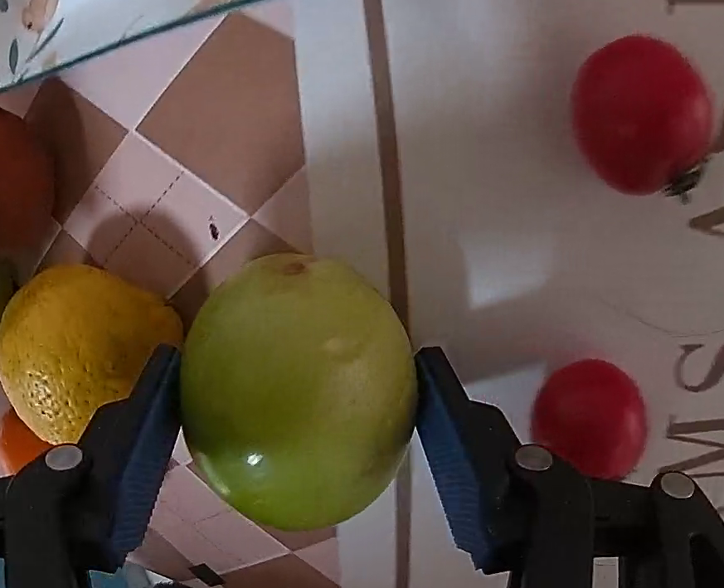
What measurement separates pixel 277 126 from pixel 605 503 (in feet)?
0.384

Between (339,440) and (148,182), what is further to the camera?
(148,182)

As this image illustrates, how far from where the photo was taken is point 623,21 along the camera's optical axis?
0.315 feet

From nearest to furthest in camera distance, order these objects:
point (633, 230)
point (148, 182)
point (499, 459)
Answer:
point (499, 459) → point (633, 230) → point (148, 182)

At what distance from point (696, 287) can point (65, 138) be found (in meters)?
0.202

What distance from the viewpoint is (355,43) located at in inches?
4.62

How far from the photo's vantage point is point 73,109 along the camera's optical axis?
0.151m

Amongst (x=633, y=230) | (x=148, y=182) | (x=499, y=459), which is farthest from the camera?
(x=148, y=182)

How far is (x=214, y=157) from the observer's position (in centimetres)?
13.8

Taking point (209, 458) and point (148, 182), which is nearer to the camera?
point (209, 458)

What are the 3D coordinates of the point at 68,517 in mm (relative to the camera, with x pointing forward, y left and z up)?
(64, 43, -36)

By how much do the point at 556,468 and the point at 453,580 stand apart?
99mm

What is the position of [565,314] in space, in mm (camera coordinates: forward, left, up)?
(120, -50, -6)

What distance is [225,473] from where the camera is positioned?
9.6cm

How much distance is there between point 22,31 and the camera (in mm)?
136

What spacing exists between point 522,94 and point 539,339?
0.059 m

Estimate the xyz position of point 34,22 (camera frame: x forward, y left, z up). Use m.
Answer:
(0.135, 0.115, 0.094)

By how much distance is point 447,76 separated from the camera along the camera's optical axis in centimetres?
11.3

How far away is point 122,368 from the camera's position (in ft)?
0.406

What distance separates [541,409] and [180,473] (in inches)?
5.27

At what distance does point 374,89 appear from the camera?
0.119 meters

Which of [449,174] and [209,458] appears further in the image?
[449,174]

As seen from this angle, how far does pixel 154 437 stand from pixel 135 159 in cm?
9.6
